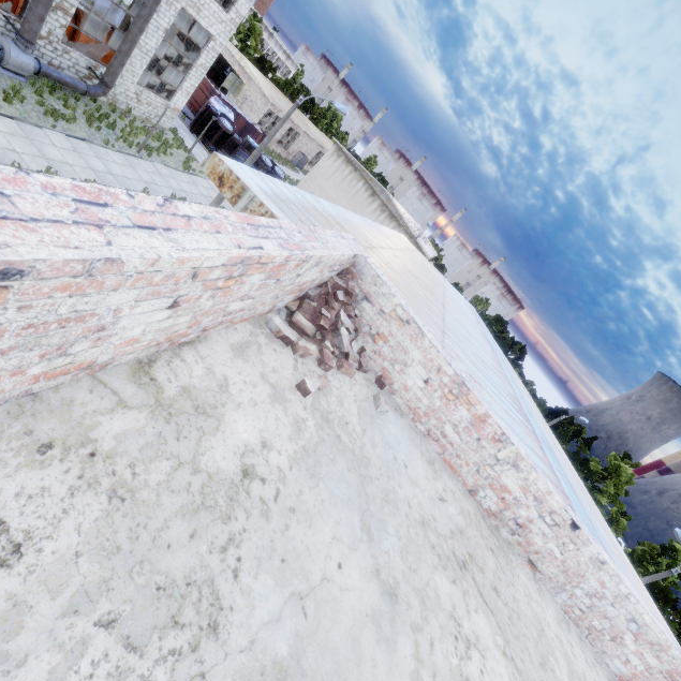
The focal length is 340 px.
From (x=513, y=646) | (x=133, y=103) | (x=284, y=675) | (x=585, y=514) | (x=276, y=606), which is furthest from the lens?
(x=133, y=103)

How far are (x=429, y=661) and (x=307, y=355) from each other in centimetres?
222

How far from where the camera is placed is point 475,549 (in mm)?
3421

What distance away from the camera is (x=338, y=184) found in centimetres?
3981

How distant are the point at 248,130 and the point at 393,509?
39855 mm

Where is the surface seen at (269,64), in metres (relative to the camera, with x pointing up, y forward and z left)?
(47.47, 59.14, 12.18)

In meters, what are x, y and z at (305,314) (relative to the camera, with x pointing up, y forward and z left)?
(0.26, 3.43, 0.35)

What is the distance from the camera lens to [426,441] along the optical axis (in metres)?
4.17

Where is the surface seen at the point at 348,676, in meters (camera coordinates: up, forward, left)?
(-1.58, 1.62, -0.04)

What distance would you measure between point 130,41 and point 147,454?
25129 mm

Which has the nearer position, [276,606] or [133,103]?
[276,606]

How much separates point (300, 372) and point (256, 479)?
115cm

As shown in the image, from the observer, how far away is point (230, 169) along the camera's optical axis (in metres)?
4.41

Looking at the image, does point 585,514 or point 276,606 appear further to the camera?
point 585,514

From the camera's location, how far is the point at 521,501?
4.03 m

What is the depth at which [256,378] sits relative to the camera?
8.00 feet

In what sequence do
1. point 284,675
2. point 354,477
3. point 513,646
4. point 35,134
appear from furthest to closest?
point 35,134 → point 513,646 → point 354,477 → point 284,675

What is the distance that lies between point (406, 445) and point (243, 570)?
7.92 ft

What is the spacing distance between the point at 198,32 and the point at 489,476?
3133 centimetres

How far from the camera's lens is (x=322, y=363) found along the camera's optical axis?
321cm

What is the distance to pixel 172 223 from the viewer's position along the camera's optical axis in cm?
130

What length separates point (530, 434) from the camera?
20.8 feet

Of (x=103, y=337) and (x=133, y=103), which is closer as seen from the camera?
(x=103, y=337)
